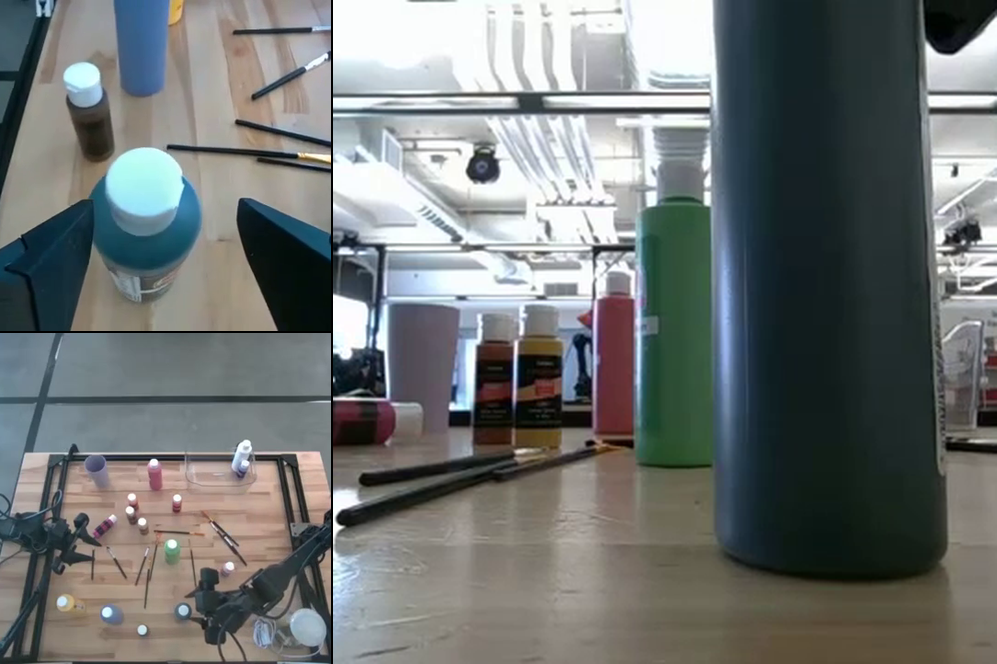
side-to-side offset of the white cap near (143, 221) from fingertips Left: 0.011m.
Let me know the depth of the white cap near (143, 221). About 0.102m.
